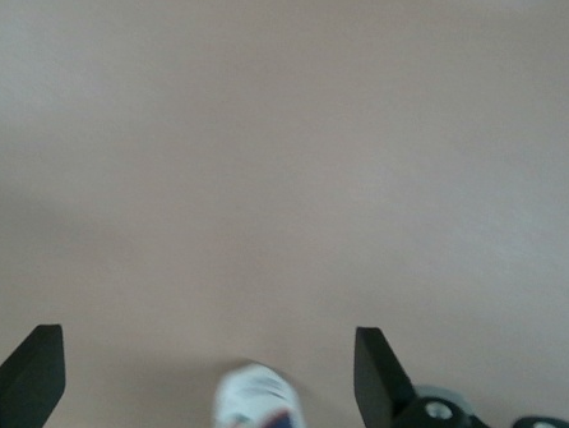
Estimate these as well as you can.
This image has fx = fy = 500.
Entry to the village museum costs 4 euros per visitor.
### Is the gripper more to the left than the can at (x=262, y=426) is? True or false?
true

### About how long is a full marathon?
A full marathon is about 42.2 kilometres long.

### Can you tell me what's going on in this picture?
Two dark gripper jaws reach in from the bottom of the view, with a blurry, rounded white object between them on a plain greyish-beige surface.

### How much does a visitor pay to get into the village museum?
A visitor pays 4 euros.

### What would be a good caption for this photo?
A gripper's dark jaws open above a plain, pale surface.

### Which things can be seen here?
Two dark gripper jaws, a blurry white object, a plain surface

